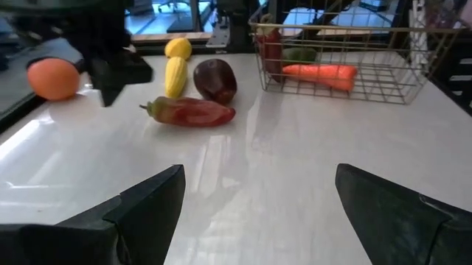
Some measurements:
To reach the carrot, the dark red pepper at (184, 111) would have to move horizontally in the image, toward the right.
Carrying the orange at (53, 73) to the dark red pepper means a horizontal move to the right in the frame.
